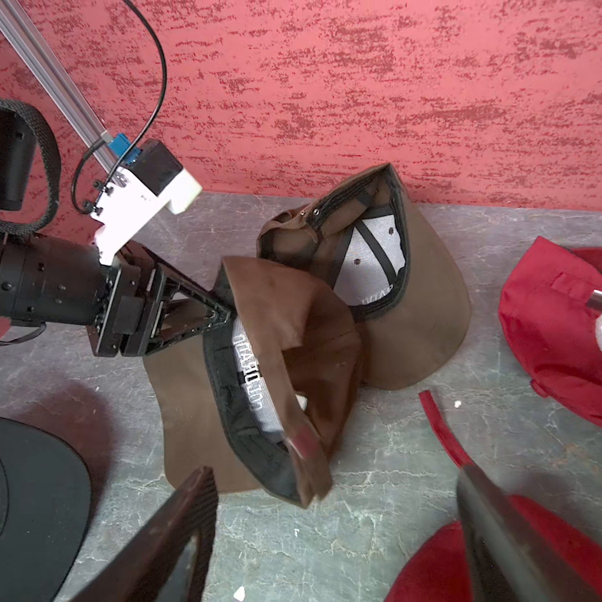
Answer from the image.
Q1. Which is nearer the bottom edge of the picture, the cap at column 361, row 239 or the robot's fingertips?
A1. The robot's fingertips

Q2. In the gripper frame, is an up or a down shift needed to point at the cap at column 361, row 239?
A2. Down

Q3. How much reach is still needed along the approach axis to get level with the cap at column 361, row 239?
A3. ~15.1 inches

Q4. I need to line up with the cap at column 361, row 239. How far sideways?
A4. Right: 1.4 inches

